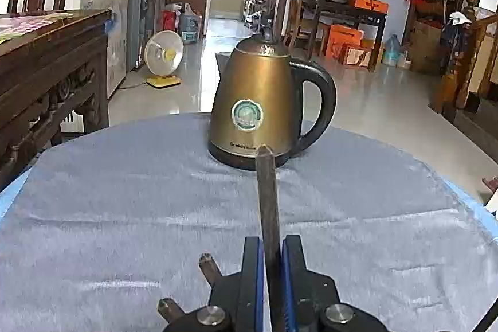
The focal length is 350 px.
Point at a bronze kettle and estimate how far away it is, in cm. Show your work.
Pixel: (258, 102)
Opposite edges: (221, 161), (303, 60)
Size in pixels = √((303 - 221)² + (161 - 60)²) = 130 px
Physical size ≈ 22.3 cm
Distance from the camera = focal length × physical size / size in pixels = 350 × 22.3 / 130 = 60.0 cm
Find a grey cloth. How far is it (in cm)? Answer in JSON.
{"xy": [109, 227], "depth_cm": 43.3}
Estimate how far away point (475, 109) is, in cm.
294.6
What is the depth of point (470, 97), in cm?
298.9
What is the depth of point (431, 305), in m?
0.386
